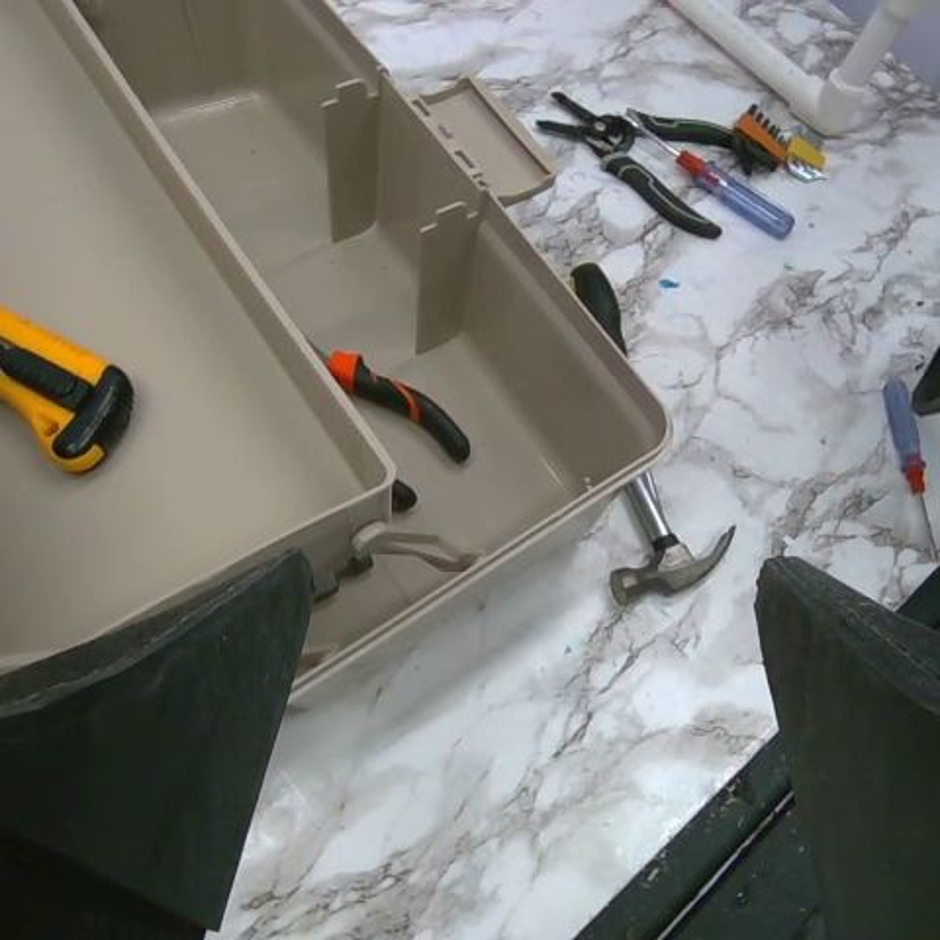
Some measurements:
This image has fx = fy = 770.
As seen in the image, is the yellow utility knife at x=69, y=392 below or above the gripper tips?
Above
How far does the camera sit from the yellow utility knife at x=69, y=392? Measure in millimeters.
259
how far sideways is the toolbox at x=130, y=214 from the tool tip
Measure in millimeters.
left by 174
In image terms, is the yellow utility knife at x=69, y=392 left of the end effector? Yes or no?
Yes
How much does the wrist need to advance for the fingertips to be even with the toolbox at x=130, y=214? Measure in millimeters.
203
